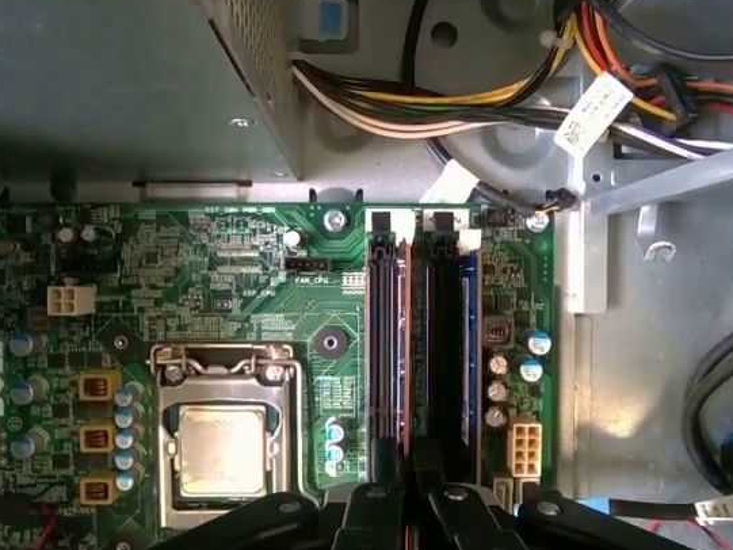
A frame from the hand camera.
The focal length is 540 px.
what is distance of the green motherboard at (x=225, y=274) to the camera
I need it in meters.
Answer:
~0.190 meters
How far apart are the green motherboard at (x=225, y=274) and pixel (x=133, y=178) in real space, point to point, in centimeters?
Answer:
~4.7 centimeters
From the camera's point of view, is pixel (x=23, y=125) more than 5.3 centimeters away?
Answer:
yes
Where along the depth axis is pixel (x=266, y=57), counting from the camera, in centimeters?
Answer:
~12.5 centimeters
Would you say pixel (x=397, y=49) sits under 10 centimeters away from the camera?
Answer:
no
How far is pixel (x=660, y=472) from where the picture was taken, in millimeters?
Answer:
~210 millimeters
